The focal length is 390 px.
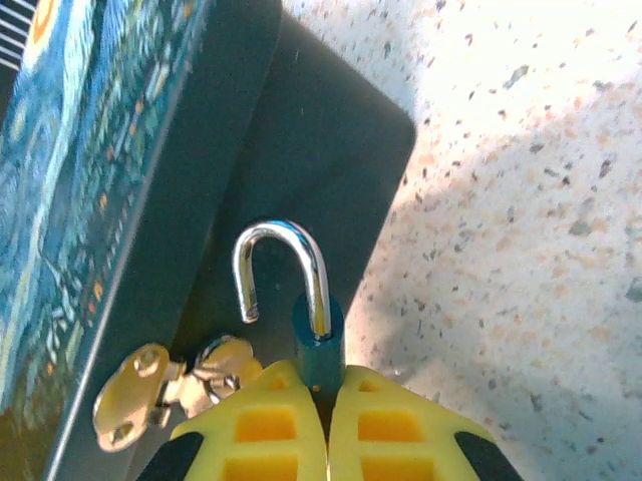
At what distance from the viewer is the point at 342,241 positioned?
0.363 feet

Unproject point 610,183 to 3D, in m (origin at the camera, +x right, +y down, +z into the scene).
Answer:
(0.064, -0.014, 0.087)

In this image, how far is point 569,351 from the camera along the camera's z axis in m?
0.087

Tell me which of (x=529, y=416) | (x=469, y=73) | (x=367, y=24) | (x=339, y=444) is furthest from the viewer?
(x=367, y=24)

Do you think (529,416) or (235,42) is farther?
(529,416)

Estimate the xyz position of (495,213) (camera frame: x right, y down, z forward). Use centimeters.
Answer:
(4.5, -0.8, 10.2)

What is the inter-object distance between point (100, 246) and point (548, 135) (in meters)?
0.104

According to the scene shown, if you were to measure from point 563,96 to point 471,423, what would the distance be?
0.266ft

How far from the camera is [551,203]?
0.094 m

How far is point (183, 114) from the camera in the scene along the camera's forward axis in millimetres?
65

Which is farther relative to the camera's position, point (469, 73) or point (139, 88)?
point (469, 73)

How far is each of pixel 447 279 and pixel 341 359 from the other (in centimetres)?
4.5

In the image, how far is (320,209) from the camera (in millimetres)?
100

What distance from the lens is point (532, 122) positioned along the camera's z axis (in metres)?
0.100

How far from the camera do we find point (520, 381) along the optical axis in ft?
0.301

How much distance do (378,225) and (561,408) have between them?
0.065 metres

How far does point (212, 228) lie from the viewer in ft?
0.248

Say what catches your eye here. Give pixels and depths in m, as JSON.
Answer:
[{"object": "flat box", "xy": [90, 150], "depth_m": 0.083}, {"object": "speckled beige table", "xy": [522, 200], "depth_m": 0.098}]
